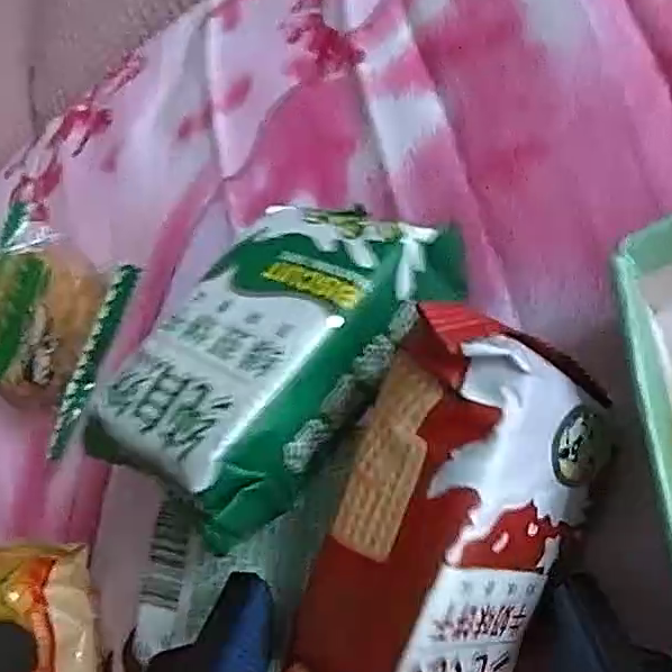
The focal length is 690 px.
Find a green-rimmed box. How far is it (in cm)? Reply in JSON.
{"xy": [662, 405], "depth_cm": 10.2}
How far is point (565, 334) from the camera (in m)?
0.135
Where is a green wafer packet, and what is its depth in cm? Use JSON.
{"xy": [269, 360], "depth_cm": 11.5}
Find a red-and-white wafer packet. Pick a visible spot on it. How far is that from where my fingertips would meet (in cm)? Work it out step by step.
Where the fingertips would meet: pixel (410, 599), depth: about 12.9 cm
Red-and-white wafer packet: pixel (448, 551), depth: about 9.7 cm
Ahead = object depth - fingertip depth = 9.7 - 12.9 = -3.2 cm
Right of the fingertips: about 0.5 cm
Down from the fingertips: about -1.6 cm
Distance = sqrt(ahead^2 + right^2 + down^2) = sqrt((-3.2)^2 + 0.5^2 + (-1.6)^2) = 3.6 cm
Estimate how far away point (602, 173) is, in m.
0.137
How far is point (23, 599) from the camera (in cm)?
15.2
